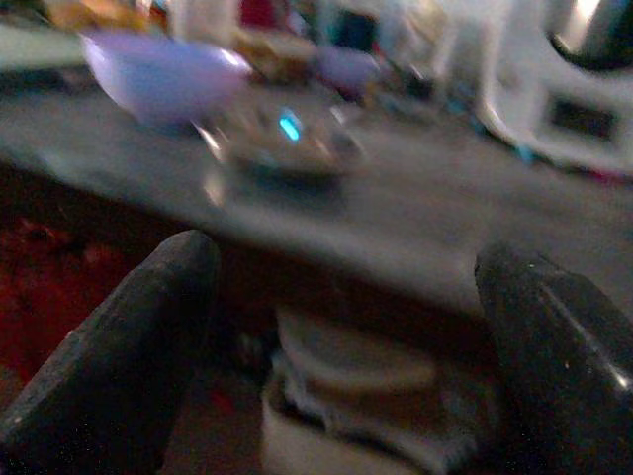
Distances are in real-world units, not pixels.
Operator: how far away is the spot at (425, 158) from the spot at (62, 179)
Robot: Approx. 13.6 in.
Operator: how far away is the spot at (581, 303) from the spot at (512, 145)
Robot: Approx. 22.1 in.
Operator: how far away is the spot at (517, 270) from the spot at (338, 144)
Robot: Approx. 11.2 in.
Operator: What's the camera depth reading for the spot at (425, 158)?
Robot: Approx. 17.6 in.
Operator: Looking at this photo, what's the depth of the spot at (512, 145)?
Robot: Approx. 22.1 in.
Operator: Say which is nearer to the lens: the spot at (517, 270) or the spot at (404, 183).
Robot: The spot at (517, 270).
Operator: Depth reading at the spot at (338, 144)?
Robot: Approx. 13.9 in.
